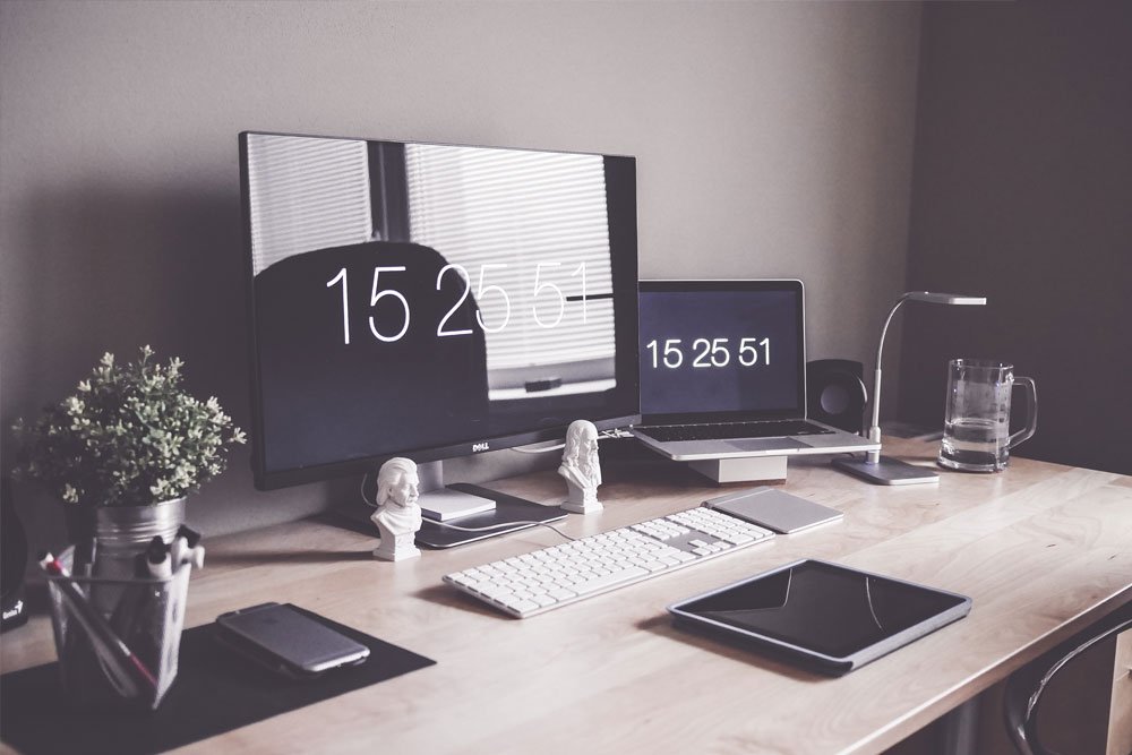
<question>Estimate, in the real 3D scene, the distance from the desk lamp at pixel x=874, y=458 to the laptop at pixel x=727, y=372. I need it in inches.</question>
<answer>8.7</answer>
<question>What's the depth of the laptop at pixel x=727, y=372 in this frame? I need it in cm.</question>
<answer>201.5</answer>
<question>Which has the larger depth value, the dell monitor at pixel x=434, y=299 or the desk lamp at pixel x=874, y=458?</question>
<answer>desk lamp</answer>
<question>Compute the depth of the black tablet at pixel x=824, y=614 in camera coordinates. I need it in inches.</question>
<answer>55.9</answer>
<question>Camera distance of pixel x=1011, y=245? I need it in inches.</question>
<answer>91.3</answer>
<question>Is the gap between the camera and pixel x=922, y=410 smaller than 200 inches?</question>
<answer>Yes.</answer>
